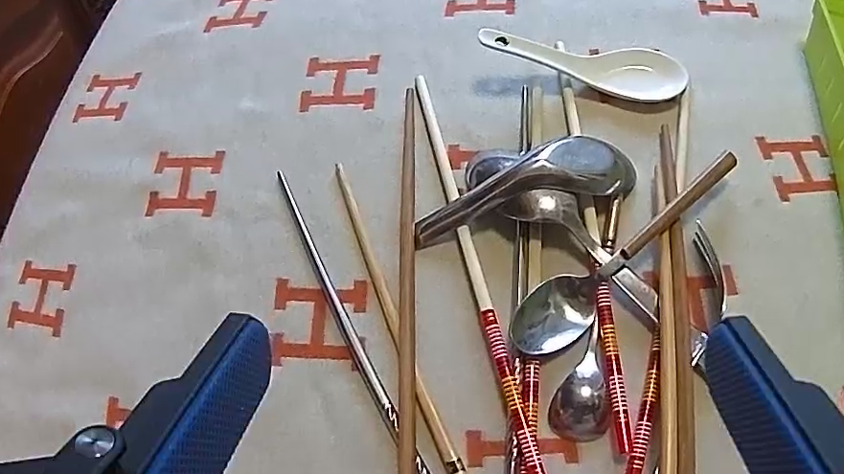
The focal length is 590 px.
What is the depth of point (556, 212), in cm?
27.0
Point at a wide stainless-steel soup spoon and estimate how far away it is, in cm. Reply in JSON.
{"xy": [554, 172], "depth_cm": 27.5}
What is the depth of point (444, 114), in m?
0.328
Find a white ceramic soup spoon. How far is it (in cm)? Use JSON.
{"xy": [601, 66], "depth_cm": 33.6}
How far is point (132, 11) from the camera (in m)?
0.401
